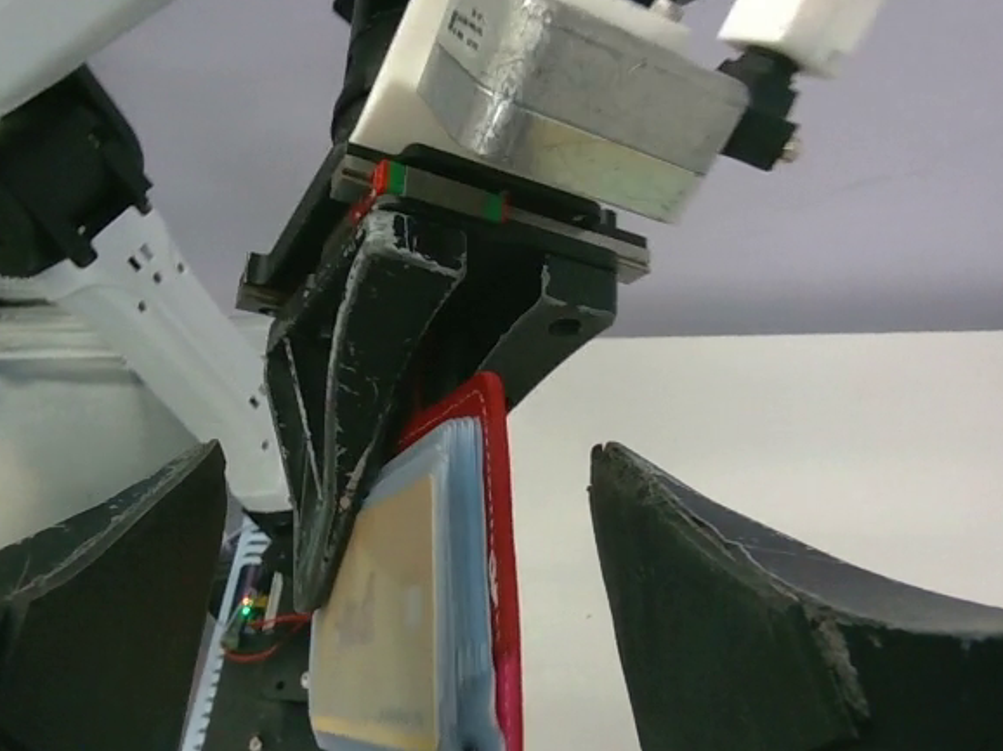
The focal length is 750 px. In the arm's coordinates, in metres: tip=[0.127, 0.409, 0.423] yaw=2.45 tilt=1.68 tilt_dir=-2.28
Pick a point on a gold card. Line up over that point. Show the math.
Gold card: pixel (373, 680)
Going straight down, the gripper lands at: (413, 506)
Error right in the picture ≈ -0.012 m
Error up in the picture ≈ -0.023 m
Picture right, in the arm's axes = (cos(yaw), sin(yaw)) = (cos(2.45), sin(2.45)) = (-0.770, 0.638)
Picture up, in the arm's axes = (-sin(yaw), cos(yaw)) = (-0.638, -0.770)
Move = error right · picture right + error up · picture up = -0.012 · (-0.770, 0.638) + (-0.023) · (-0.638, -0.770) = (0.024, 0.010) m
Goal = tip + move = (0.127, 0.409) + (0.024, 0.010) = (0.151, 0.419) m
Distance to move = √(0.024² + 0.010²) = 0.026 m
Already lined up (within 0.02 m)? 0.026 ≥ 0.02, so no
